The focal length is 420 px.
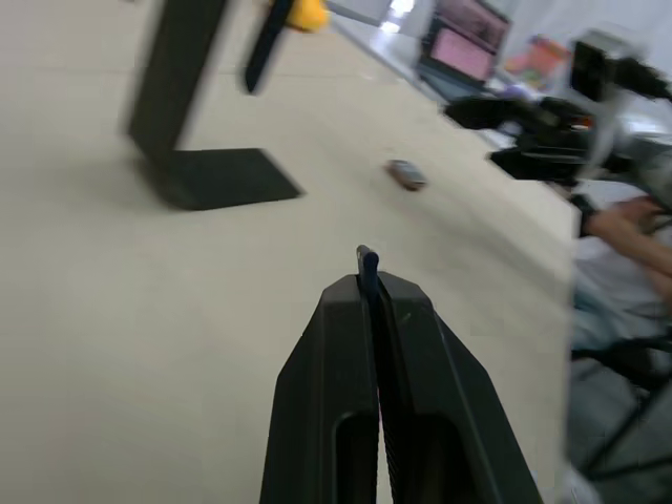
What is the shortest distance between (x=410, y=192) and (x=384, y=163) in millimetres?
41

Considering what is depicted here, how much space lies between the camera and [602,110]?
33.0 cm

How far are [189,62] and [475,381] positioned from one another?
0.600 ft

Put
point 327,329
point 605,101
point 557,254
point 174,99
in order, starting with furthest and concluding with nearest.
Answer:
1. point 557,254
2. point 605,101
3. point 174,99
4. point 327,329

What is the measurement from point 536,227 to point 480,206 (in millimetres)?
114

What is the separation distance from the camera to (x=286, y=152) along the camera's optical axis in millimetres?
321

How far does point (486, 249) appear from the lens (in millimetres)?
366

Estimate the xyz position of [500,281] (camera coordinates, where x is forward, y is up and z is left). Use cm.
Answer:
(33.7, -2.5, -14.2)

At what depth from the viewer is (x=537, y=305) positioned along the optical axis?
0.341m

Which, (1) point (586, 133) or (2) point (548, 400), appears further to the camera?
(1) point (586, 133)

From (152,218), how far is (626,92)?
358mm

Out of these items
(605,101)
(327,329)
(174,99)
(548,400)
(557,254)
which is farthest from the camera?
(557,254)

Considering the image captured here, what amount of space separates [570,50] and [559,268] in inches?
8.52

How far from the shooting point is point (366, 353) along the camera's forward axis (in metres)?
0.064

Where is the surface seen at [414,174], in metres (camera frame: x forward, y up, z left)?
(0.403, 0.075, -0.084)

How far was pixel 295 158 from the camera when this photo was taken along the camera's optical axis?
32.2 cm

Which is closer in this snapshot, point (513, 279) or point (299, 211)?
point (299, 211)

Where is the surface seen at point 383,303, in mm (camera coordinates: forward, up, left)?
(76, -10, -10)

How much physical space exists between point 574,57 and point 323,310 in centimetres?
36.0

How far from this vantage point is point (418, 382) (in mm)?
61

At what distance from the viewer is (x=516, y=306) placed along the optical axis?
0.322 meters

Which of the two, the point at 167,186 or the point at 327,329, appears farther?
the point at 167,186

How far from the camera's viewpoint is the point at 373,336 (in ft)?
0.258
